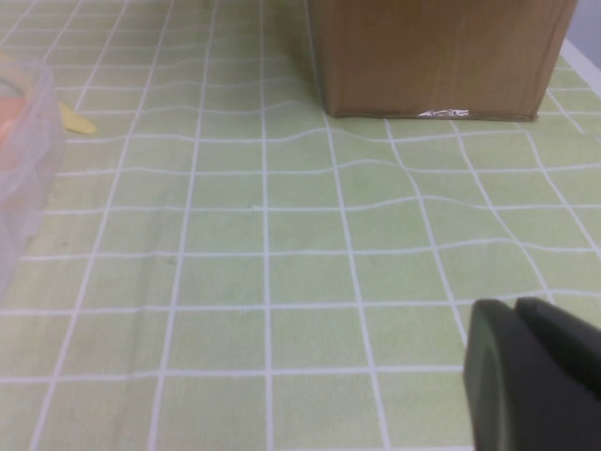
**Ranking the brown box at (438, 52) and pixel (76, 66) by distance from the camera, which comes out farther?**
Pixel (76, 66), by depth.

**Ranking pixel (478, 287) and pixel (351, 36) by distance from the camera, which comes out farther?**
Pixel (351, 36), by depth.

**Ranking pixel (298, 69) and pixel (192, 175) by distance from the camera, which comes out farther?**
Pixel (298, 69), by depth.

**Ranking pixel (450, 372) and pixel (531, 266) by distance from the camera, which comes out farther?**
Pixel (531, 266), by depth.

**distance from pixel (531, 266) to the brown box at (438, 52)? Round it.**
Somewhere around 16 centimeters.

